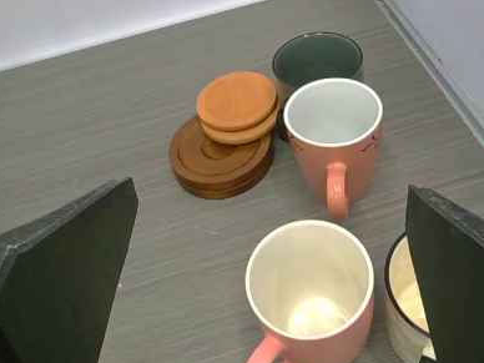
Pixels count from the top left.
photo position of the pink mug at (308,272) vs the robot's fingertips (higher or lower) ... Lower.
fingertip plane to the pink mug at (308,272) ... 0.074m.
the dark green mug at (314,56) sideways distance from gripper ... 0.042m to the right.
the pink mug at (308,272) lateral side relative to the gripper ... Right.
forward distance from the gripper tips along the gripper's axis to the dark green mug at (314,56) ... 0.312m.
